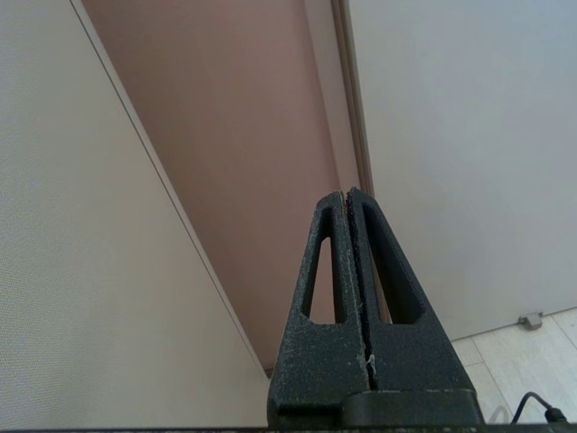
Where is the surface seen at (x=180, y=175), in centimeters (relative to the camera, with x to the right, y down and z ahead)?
(-17.9, -6.8, 66.6)

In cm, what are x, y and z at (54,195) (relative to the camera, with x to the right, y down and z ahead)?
(-19.2, -1.8, 33.4)

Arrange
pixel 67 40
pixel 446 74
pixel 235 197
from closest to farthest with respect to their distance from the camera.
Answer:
pixel 67 40 < pixel 446 74 < pixel 235 197

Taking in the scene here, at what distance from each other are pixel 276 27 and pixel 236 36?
57 millimetres

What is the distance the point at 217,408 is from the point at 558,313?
758mm

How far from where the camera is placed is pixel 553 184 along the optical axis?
0.642 m

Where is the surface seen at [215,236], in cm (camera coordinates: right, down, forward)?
(-13.4, 3.7, 73.8)

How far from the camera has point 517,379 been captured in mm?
774

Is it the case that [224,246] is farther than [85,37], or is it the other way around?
[224,246]

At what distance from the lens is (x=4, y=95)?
308 millimetres

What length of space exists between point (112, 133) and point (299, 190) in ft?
1.057

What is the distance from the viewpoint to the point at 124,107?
0.500 meters

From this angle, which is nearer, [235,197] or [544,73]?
[544,73]

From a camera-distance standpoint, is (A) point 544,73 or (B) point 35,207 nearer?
(B) point 35,207

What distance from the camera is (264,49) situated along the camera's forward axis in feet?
1.830

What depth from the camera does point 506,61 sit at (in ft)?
1.714

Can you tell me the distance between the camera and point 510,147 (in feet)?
1.961

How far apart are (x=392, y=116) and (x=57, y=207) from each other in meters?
0.433

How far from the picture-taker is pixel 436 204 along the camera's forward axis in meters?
0.655

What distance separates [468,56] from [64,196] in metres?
0.506

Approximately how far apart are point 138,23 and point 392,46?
338mm

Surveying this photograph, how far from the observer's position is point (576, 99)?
1.829 feet

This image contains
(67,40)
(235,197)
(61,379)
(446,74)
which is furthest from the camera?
(235,197)
